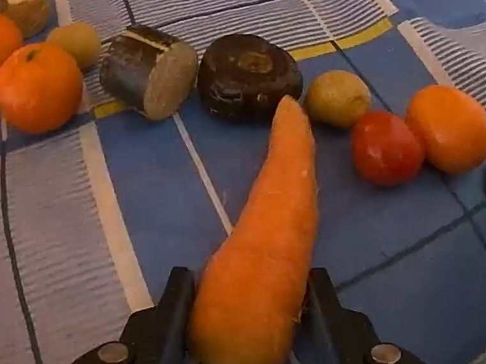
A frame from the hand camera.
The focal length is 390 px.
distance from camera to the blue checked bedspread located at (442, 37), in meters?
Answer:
around 0.190 m
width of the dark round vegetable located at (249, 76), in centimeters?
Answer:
around 4.3 cm
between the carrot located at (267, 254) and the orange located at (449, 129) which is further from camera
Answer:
the orange
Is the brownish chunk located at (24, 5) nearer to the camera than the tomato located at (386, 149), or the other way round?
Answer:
the tomato
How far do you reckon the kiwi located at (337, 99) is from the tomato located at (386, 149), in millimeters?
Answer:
around 29 mm
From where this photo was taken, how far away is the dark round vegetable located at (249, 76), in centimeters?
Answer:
around 15.2 cm
